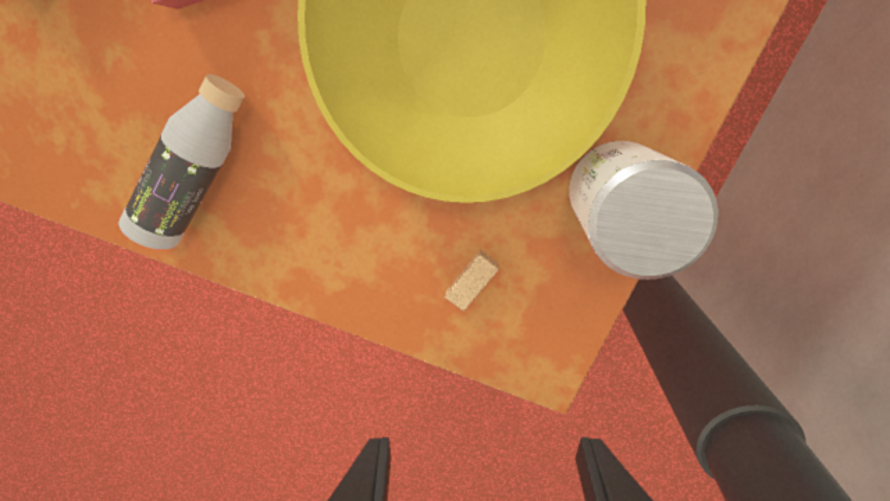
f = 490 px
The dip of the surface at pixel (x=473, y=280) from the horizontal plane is 0 deg.
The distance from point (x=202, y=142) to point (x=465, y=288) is 240 millimeters.
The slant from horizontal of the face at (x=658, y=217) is 0 deg.
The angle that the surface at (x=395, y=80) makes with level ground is 36 deg.
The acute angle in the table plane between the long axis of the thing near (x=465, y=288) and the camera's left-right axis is 54 deg.
